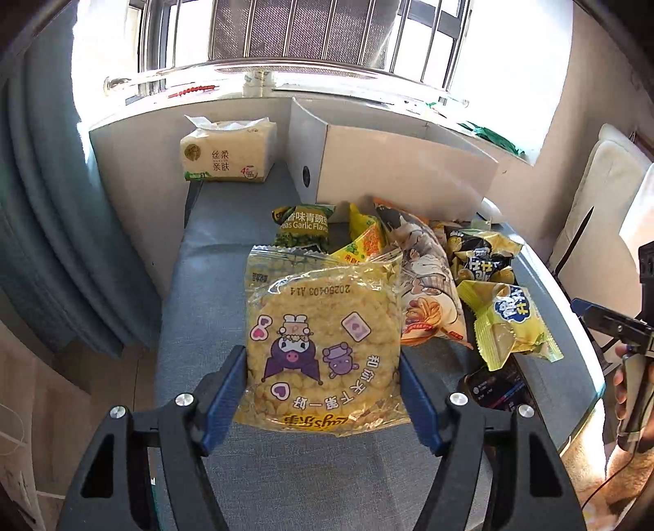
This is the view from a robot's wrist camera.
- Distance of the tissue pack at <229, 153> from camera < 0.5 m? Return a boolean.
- true
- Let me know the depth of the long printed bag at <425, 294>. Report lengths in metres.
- 0.180 m
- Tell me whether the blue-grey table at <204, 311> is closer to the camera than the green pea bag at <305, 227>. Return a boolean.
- true
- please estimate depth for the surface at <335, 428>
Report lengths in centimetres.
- 9.6 cm
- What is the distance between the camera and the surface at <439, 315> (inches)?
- 7.0 in
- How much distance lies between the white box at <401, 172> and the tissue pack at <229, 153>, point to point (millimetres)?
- 232 mm
